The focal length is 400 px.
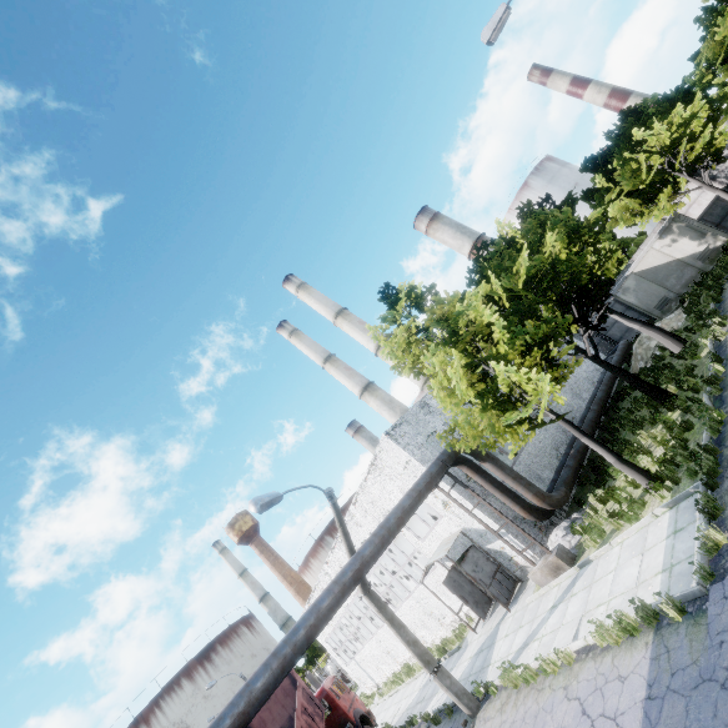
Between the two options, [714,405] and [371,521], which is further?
[371,521]

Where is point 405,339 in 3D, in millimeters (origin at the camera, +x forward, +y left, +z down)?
(14224, -1472, -888)

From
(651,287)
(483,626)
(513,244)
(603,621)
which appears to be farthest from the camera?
(651,287)

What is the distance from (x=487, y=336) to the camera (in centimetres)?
1272

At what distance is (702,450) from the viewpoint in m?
9.75

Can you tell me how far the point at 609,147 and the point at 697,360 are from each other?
63.0 feet

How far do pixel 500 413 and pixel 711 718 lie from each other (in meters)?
8.00

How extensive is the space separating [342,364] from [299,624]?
3909 cm

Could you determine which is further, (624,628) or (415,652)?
(415,652)

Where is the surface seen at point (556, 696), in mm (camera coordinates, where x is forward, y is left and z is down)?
(9055, -4279, 7382)

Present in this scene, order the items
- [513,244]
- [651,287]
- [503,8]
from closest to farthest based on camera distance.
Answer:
[503,8]
[513,244]
[651,287]

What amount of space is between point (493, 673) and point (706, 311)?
17.8 metres

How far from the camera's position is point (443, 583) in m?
18.1

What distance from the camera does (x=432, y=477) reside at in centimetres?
1433

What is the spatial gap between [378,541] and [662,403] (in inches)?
440

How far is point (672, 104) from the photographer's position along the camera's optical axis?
79.1 feet

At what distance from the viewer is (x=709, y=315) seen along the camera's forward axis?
644 inches

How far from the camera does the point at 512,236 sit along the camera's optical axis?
19.6 meters

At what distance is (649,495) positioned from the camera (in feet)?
37.5

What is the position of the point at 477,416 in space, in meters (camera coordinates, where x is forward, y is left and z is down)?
(12.65, -3.57, 1.64)

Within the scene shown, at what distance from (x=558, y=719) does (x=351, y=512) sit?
1490cm

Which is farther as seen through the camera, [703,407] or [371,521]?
[371,521]

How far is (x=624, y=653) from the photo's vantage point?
7.94 meters
